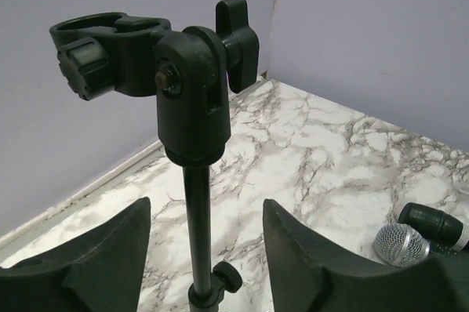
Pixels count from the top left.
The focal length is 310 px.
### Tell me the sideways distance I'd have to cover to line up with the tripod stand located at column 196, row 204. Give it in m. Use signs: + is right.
-0.003

